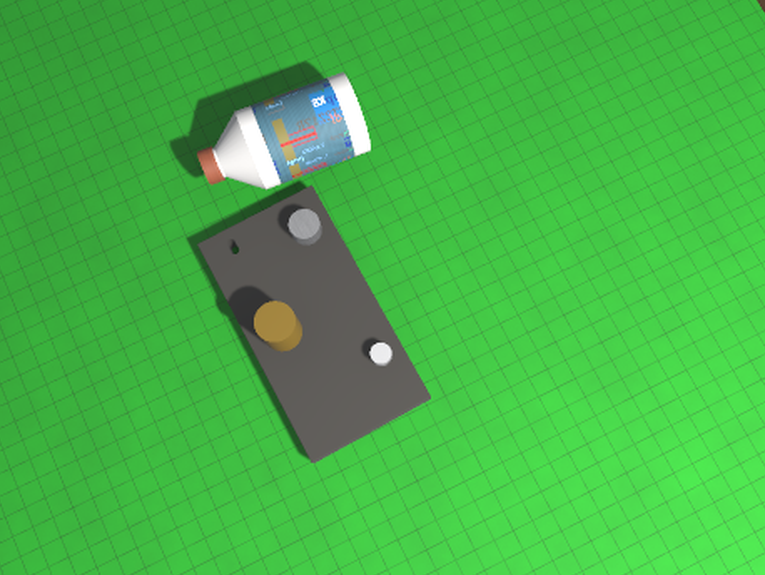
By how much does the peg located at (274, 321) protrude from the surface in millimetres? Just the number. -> 39
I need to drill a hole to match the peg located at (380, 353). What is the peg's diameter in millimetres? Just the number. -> 18
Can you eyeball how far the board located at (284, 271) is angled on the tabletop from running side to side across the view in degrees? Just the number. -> 61
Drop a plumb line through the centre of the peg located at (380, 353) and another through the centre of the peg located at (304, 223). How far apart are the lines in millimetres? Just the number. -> 129
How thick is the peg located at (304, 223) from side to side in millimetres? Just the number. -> 27
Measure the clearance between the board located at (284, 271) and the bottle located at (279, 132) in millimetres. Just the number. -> 10
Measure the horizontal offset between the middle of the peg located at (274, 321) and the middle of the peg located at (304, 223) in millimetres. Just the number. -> 92
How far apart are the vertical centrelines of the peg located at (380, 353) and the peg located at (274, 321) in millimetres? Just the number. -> 86
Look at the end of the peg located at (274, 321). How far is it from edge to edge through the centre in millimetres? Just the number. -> 34
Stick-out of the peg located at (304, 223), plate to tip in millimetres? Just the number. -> 16
